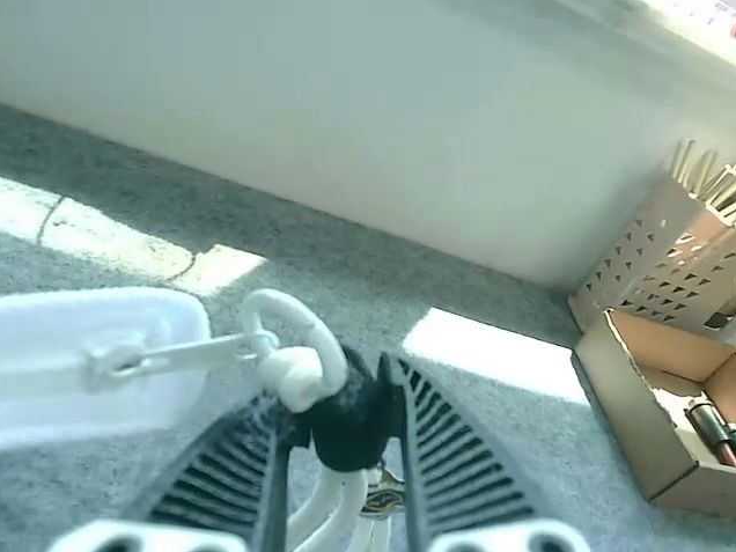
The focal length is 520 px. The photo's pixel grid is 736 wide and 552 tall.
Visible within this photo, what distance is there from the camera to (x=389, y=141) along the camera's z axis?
527mm

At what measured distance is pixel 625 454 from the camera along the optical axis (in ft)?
1.50

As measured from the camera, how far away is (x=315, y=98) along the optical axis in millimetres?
500

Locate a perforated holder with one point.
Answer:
(676, 258)

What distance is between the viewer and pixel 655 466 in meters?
0.43

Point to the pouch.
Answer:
[79, 358]

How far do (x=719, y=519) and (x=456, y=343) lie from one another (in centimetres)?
27.0

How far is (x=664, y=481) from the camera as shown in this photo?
1.385ft

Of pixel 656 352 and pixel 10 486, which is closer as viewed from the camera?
pixel 10 486

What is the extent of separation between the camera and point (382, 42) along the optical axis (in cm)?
47.0

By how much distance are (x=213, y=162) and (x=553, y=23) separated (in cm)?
34.7

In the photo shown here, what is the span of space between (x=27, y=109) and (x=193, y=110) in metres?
0.15

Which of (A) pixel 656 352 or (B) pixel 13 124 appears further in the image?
(A) pixel 656 352

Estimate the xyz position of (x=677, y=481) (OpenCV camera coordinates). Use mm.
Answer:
(251, 167, 417)

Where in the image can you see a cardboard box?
[663,391]

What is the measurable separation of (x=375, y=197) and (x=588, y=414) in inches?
11.86

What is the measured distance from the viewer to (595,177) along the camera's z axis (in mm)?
560

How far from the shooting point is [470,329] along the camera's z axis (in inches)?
19.84

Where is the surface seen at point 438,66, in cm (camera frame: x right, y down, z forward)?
(6.5, -19.5, 48.5)

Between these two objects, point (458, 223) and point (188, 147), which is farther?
point (458, 223)
